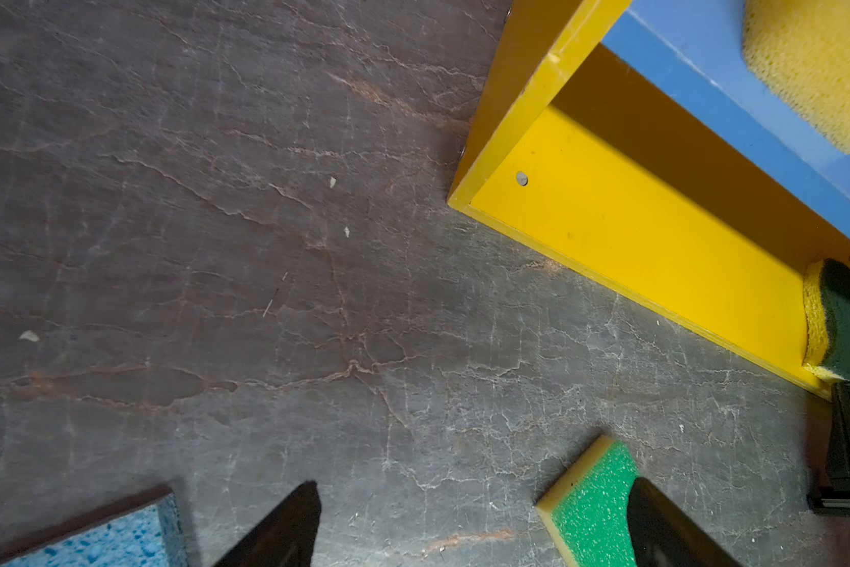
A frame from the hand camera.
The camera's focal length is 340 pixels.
From the wrist camera, does the bright green sponge at x=584, y=506 show up left or right of the gripper? Tell me briefly. Looks like right.
How far must the end effector move forward until its tips are level with the yellow bottom board at x=641, y=202? Tell me briefly. Close to 0.22 metres.
What side-to-side motion aligns the claw with the yellow bottom board at x=641, y=202? Tell me briefly. Something like 0.14 metres right.
The bright green sponge at x=584, y=506 is how far from the camera? Tell me briefly. Depth: 0.21 metres.
Tell me whether the hand should shift up or down, as the wrist camera sees it, to point at the yellow bottom board at x=641, y=202. Tell me briefly. Up from the camera's view.
